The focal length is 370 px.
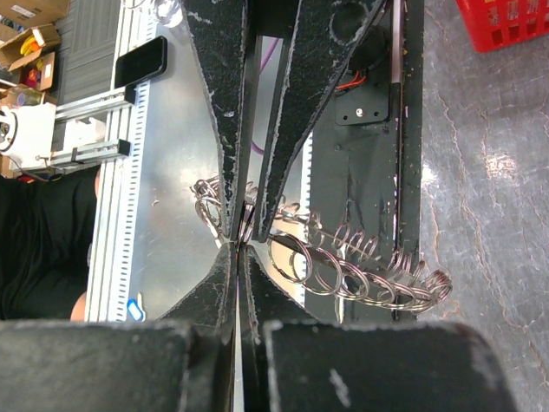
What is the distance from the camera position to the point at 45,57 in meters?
2.361

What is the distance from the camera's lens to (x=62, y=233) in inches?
35.87

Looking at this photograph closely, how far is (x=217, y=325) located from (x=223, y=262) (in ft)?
0.157

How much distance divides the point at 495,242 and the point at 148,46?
26.47 inches

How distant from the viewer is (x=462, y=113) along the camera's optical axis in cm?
45.1

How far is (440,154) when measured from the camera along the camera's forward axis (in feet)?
1.498

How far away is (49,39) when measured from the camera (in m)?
2.330

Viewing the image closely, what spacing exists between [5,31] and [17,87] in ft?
1.592

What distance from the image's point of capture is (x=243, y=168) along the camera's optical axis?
113mm

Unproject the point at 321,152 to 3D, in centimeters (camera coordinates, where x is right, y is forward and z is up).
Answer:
(6.3, 52.5, 7.4)

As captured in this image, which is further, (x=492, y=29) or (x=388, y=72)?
(x=388, y=72)

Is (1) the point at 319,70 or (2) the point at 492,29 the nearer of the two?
(1) the point at 319,70

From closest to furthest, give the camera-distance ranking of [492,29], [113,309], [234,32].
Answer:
[234,32] → [492,29] → [113,309]

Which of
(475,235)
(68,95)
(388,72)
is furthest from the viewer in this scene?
(68,95)

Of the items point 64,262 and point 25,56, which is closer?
point 64,262

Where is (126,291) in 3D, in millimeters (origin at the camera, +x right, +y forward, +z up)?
(-279, 680, -160)

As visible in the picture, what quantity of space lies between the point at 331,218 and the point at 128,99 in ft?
1.599

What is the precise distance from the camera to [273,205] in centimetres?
12.1

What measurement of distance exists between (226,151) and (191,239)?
53.5 centimetres

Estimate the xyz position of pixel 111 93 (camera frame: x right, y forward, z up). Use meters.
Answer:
(-0.334, 0.737, 0.231)

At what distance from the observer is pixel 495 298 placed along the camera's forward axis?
41.2cm

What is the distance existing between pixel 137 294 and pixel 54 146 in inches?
17.25

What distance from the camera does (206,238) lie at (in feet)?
1.997
